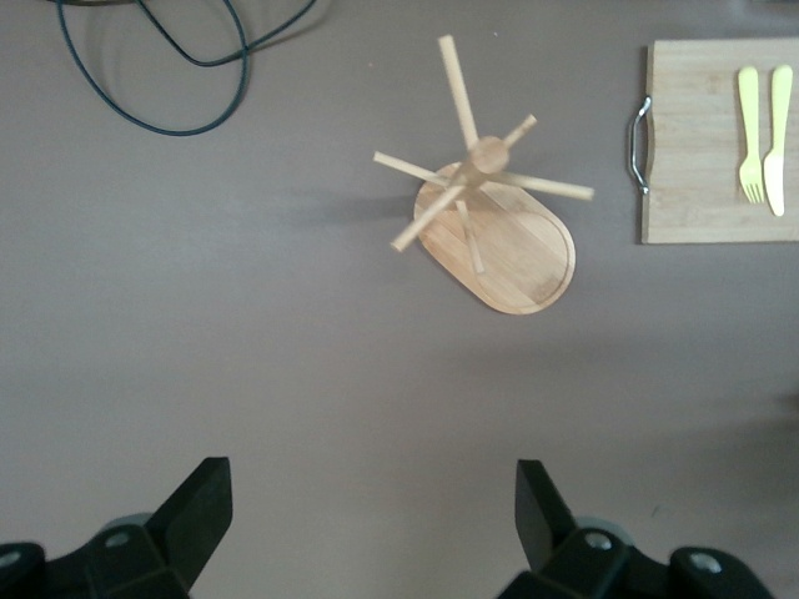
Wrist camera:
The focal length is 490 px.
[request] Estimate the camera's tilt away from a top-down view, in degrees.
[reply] 5
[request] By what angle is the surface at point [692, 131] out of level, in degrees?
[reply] 1
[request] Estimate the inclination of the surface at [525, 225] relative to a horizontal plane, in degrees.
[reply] 1
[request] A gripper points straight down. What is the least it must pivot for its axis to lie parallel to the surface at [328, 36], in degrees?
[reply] 90
